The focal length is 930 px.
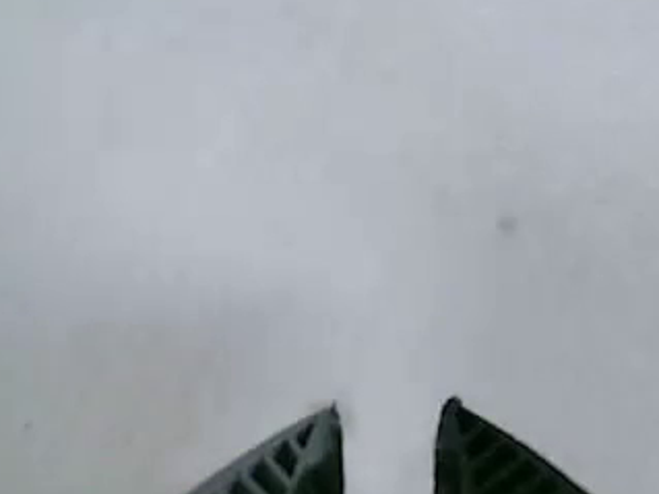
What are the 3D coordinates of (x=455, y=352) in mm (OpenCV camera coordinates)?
(25, 21, 184)

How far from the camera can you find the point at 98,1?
210mm

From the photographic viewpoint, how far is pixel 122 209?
18.9cm

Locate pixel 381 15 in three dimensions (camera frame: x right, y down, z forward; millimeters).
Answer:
(12, -54, 217)

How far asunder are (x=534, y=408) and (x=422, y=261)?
1.46 inches

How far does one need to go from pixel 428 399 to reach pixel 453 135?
6.1 centimetres

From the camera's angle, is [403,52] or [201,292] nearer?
[201,292]

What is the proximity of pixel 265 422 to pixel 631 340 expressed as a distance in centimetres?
7.7

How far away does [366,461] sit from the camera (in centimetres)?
17.3

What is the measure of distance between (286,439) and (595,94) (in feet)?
0.419

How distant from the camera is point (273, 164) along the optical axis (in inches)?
7.77

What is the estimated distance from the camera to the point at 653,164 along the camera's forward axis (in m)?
0.208

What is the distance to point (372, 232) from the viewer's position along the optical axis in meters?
0.193

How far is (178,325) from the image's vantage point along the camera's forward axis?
18.0cm

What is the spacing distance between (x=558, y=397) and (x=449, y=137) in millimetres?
62

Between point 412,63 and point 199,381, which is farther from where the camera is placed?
point 412,63

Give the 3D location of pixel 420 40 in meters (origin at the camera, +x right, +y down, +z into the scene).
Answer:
(0.021, -0.048, 0.215)

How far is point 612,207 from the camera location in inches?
7.96

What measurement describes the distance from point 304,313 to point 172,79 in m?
0.060

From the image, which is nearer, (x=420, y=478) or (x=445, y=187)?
(x=420, y=478)

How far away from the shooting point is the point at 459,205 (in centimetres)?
19.8
